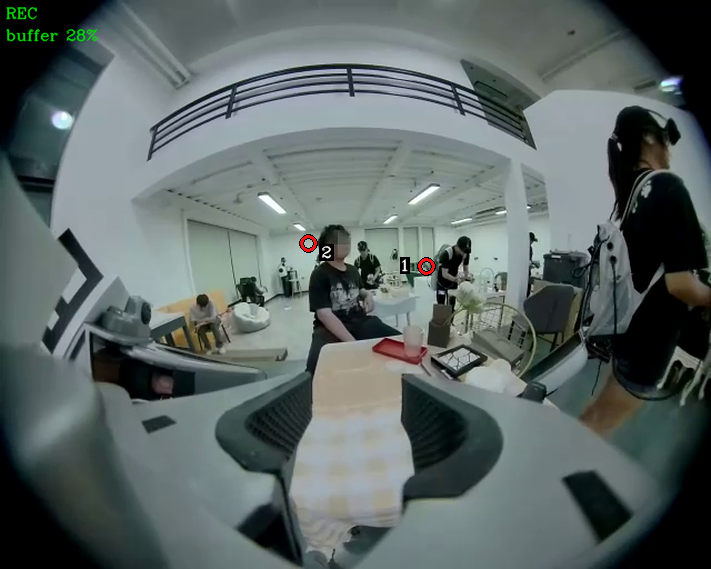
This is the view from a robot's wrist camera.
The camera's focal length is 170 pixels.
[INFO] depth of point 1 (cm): 514
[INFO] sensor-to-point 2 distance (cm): 520
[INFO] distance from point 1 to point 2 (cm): 386
